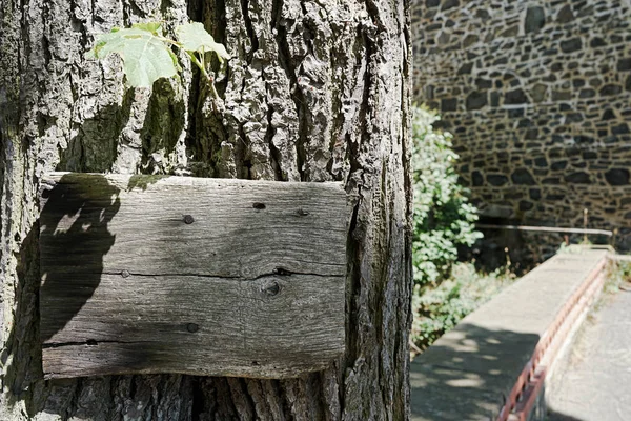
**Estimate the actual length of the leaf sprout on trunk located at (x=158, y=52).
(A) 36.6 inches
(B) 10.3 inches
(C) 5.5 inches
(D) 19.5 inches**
C

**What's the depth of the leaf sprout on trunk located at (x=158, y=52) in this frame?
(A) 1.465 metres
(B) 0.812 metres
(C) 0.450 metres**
B

